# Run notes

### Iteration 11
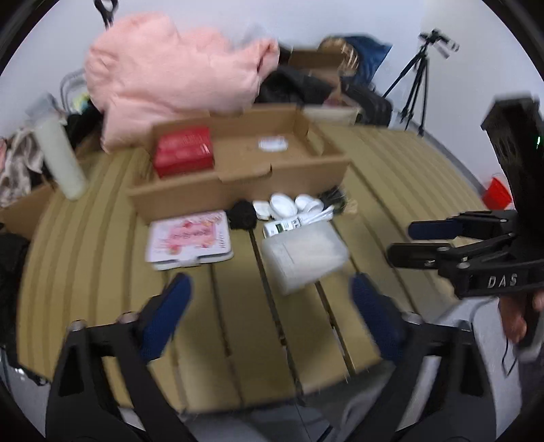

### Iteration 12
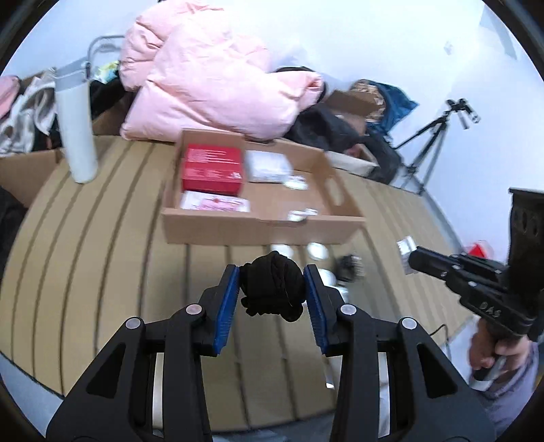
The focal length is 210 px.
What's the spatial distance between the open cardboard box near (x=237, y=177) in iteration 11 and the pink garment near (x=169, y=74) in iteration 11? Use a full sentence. As the crow flies, the open cardboard box near (x=237, y=177) in iteration 11 to the pink garment near (x=169, y=74) in iteration 11 is 30.1 centimeters.
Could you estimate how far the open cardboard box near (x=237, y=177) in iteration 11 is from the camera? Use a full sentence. The range from the camera to the open cardboard box near (x=237, y=177) in iteration 11 is 26.6 centimeters.
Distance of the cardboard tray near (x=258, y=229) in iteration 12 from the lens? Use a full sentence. The depth of the cardboard tray near (x=258, y=229) in iteration 12 is 29.0 centimeters.
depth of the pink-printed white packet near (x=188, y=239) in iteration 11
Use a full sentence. The z-distance from the camera to the pink-printed white packet near (x=188, y=239) in iteration 11 is 24.3 centimeters.
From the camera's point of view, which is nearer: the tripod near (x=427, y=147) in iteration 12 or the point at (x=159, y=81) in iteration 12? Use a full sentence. Of the tripod near (x=427, y=147) in iteration 12 and the point at (x=159, y=81) in iteration 12, the shallower in depth is the point at (x=159, y=81) in iteration 12.
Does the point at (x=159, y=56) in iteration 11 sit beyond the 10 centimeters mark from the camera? Yes.
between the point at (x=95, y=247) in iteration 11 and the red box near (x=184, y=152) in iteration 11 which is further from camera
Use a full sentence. Checking the point at (x=95, y=247) in iteration 11 against the red box near (x=184, y=152) in iteration 11, the farther from the camera turns out to be the red box near (x=184, y=152) in iteration 11.
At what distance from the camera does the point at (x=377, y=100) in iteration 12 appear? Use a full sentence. The camera's distance to the point at (x=377, y=100) in iteration 12 comes out to 79.4 centimeters.
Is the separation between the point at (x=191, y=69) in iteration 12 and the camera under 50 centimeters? Yes.
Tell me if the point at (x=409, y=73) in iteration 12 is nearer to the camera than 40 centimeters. No.
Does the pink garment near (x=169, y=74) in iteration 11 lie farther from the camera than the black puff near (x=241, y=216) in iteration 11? Yes.
